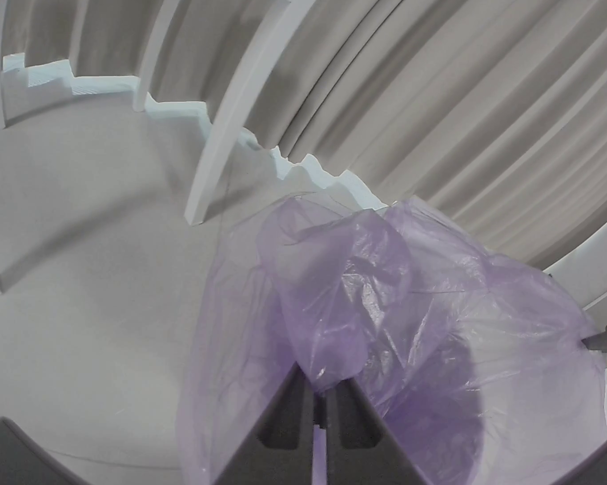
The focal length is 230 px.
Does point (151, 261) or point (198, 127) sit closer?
point (151, 261)

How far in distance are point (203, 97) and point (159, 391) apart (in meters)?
0.691

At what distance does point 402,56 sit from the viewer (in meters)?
0.480

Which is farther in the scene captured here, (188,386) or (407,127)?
(407,127)

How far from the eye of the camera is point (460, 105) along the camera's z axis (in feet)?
1.821

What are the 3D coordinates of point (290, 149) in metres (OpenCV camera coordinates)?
(-0.037, -0.259, 0.611)

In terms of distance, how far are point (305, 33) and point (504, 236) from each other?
1.512m

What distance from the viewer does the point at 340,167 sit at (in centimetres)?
72.4

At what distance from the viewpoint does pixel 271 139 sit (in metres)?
0.590

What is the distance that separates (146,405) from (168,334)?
96 mm

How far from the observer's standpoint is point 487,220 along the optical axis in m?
1.029

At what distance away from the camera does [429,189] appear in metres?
0.821

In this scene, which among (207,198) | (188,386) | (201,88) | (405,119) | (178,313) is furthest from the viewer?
(405,119)

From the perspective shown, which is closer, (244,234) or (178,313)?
(178,313)

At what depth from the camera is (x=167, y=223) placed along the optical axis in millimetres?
358

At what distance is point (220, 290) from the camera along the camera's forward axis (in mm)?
338

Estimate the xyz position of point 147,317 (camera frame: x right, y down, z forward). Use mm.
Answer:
(-209, 100, 266)

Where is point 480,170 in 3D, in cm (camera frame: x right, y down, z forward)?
(74.9, -30.4, 79.3)

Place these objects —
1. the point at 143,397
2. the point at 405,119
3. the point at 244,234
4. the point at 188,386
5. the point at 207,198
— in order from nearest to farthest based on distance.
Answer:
the point at 143,397, the point at 188,386, the point at 207,198, the point at 244,234, the point at 405,119

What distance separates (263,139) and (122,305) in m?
0.513

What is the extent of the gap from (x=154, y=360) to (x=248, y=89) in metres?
0.345

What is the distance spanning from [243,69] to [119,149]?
0.349 metres

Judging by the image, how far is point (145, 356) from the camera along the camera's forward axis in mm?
238
